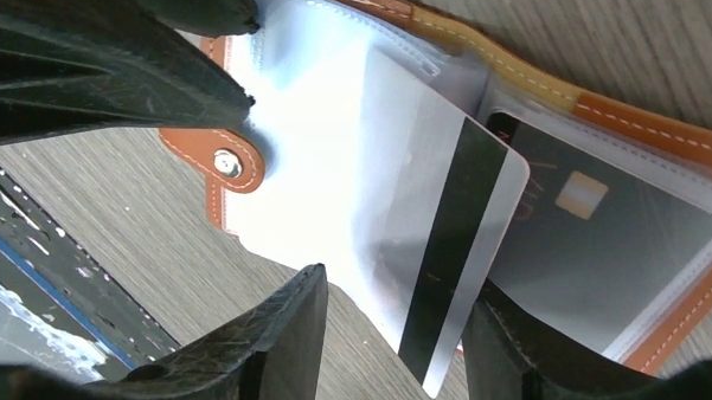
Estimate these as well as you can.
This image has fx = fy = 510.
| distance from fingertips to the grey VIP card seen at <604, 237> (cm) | 6 |
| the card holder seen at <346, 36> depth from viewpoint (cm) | 12 |
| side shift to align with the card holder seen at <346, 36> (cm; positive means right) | -1 |
